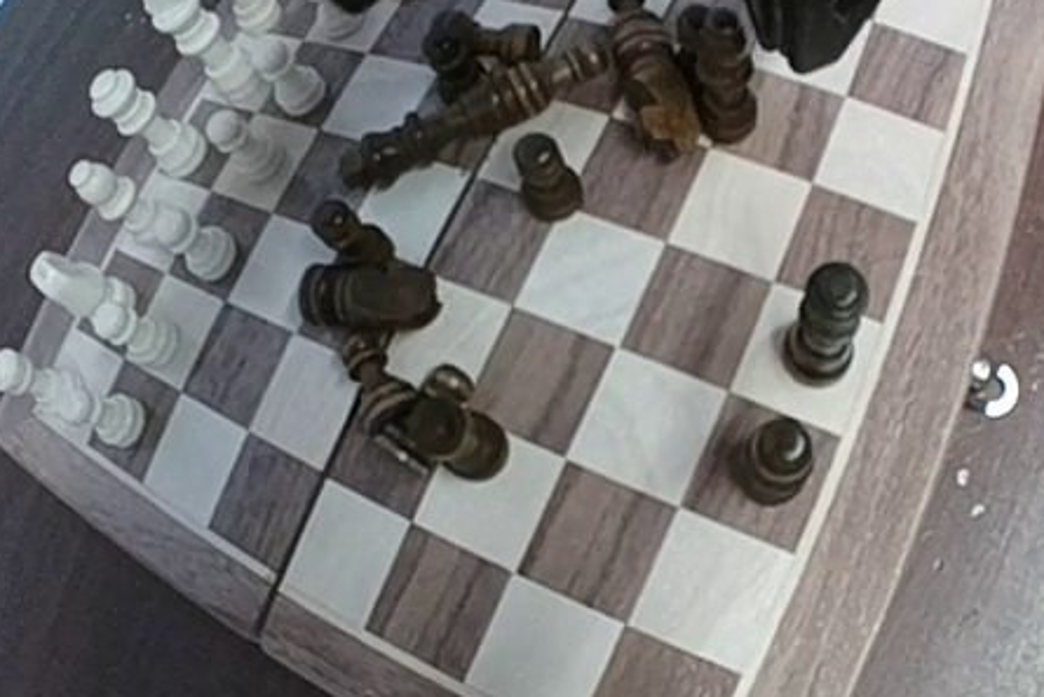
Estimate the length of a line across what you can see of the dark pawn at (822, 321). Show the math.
Physical size ≈ 1.2 cm
Endpoints: (798, 315), (855, 330)
Size in the image = √((855 − 798)² + (330 − 315)²) = 59 px
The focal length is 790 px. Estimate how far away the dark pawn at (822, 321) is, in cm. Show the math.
Depth = focal length × physical size / size in the image = 790 × 1.2 / 59 = 16.1 cm
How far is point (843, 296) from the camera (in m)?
0.144
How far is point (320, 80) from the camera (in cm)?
23.0
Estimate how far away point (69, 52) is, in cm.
30.4
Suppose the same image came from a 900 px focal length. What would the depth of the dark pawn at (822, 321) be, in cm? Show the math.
Depth = focal length × physical size / size in the image = 900 × 1.2 / 59 = 18.3 cm
